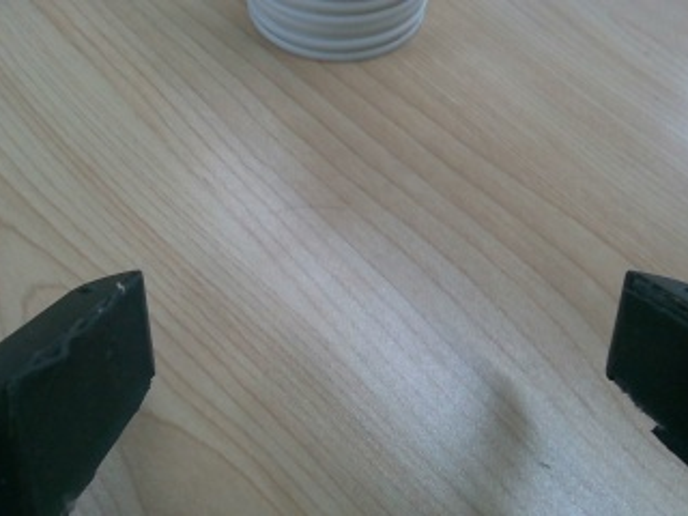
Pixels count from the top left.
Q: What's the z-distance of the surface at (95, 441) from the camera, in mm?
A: 68
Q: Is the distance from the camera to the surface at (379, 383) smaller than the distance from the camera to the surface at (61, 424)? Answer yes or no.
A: no
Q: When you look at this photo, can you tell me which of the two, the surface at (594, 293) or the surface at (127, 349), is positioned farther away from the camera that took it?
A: surface at (594, 293)
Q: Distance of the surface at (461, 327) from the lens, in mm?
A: 130
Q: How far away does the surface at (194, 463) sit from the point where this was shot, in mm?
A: 112
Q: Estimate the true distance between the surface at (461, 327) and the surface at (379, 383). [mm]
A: 28
